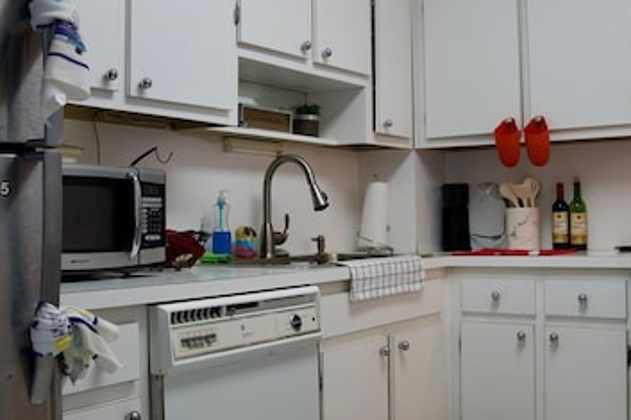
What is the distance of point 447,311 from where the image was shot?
3.16m

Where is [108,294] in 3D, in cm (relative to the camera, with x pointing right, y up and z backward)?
(-47, -19, -176)

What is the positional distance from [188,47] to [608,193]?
1.97 meters

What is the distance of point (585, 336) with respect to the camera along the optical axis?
9.31ft

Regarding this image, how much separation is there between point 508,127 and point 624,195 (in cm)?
60

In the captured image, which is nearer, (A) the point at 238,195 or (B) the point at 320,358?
(B) the point at 320,358

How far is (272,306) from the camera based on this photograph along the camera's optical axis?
7.15 ft

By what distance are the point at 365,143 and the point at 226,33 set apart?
0.96 m

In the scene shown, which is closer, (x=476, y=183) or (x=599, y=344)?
(x=599, y=344)

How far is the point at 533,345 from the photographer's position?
2.95 meters

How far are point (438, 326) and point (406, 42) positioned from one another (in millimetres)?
1294

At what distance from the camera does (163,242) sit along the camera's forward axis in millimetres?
2244

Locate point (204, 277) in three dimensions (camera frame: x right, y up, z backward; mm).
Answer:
(-299, -183, -2099)

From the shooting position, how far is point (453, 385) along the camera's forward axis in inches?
124

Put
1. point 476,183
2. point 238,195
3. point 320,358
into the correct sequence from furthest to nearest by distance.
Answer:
point 476,183 → point 238,195 → point 320,358

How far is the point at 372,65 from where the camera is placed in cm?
325

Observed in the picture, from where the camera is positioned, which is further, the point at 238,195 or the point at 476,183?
the point at 476,183

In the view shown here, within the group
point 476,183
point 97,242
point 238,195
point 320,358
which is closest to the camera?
point 97,242

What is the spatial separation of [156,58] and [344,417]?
1.28m

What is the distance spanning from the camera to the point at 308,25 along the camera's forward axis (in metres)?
2.88

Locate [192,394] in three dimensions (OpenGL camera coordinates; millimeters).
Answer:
(-305, -457, -1933)

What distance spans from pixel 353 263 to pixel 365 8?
1.19 metres

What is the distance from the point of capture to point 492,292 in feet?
10.0
